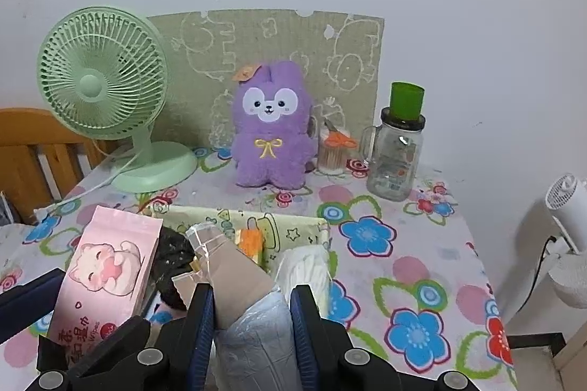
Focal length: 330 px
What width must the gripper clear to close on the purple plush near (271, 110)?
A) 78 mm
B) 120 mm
B) 120 mm
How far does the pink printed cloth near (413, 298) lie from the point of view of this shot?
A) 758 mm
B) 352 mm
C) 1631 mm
B) 352 mm
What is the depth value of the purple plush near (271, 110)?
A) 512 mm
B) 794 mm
A) 512 mm
